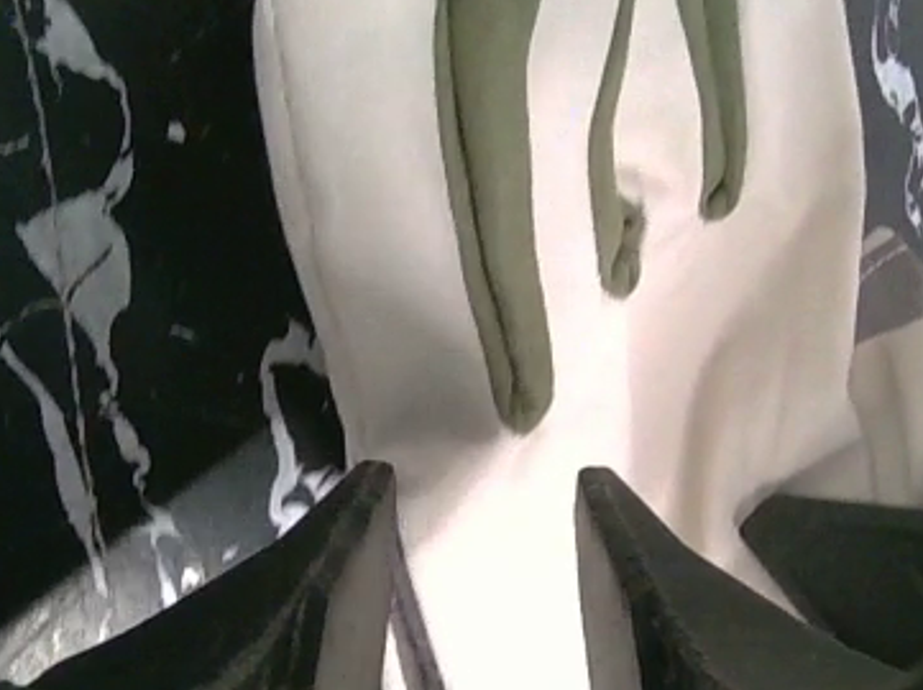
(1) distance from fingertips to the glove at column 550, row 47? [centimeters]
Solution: approximately 6.5 cm
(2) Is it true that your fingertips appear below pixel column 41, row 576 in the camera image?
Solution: no
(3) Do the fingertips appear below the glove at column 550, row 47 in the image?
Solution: yes
